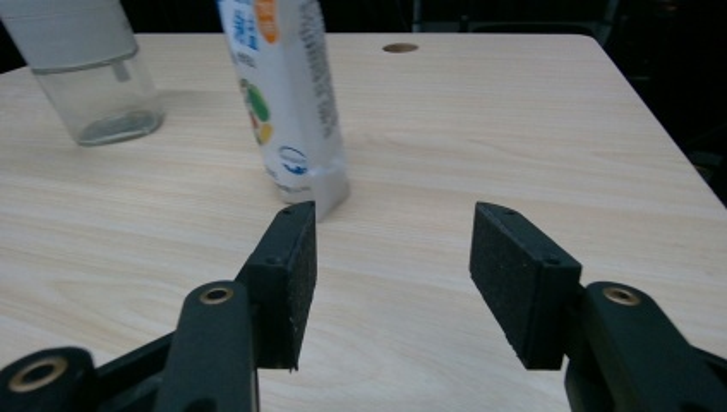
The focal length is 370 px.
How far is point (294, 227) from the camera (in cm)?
8.6
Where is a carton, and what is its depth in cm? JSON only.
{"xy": [287, 95], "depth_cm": 17.2}
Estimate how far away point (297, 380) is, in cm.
14.5
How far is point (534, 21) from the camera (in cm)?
150.1
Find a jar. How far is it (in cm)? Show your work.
Pixel: (86, 69)
Endpoints: (38, 83), (134, 40)
Size in the image = sqrt((134 - 38)**2 + (83 - 40)**2) = 105 px
Actual size ~ 7.9 cm
Distance = focal length * actual size / size in the image = 370 * 7.9 / 105 = 27.8 cm
